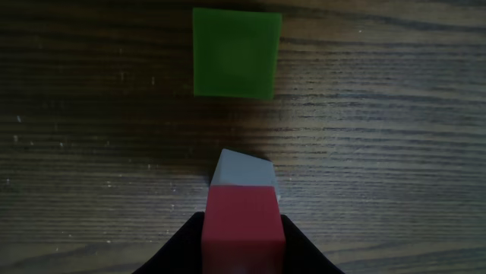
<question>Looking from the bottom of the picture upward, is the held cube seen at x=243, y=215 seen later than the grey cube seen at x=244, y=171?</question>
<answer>no</answer>
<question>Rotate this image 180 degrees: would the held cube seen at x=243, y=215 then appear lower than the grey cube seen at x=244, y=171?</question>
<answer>no</answer>
